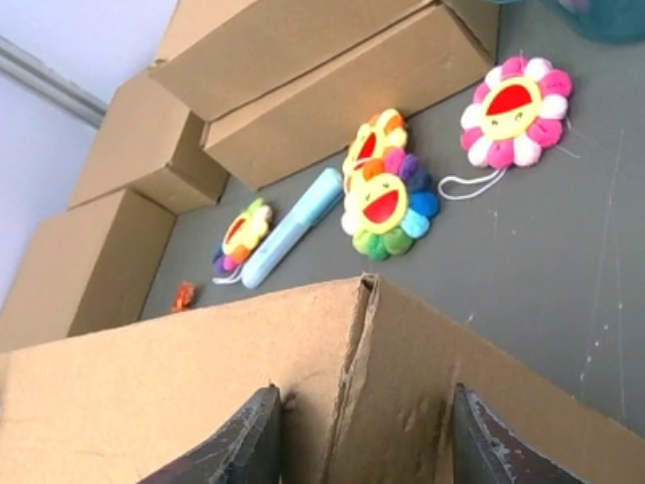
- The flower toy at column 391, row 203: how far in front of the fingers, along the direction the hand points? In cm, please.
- About 23.7 cm along the axis.
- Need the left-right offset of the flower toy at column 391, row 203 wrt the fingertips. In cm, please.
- Around 0.6 cm to the right.
